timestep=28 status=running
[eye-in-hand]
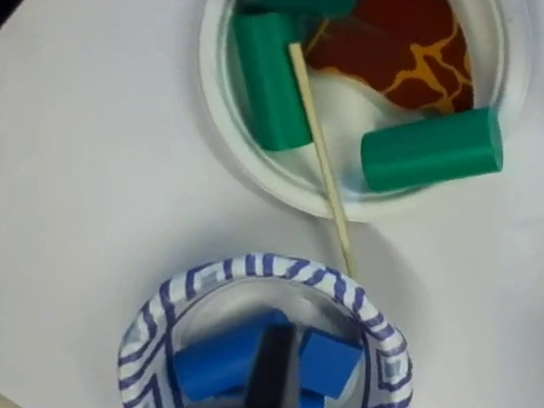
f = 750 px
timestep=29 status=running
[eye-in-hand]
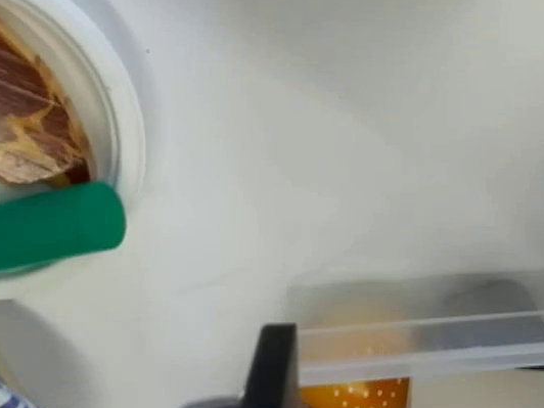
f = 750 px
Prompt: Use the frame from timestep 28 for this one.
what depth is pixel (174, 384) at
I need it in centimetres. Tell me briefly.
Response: About 40.0 cm.

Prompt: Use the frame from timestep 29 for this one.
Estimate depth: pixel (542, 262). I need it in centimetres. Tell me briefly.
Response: Its depth is about 36.4 cm.

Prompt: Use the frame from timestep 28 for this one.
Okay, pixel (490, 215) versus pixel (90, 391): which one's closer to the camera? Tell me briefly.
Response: Pixel (490, 215) is closer.

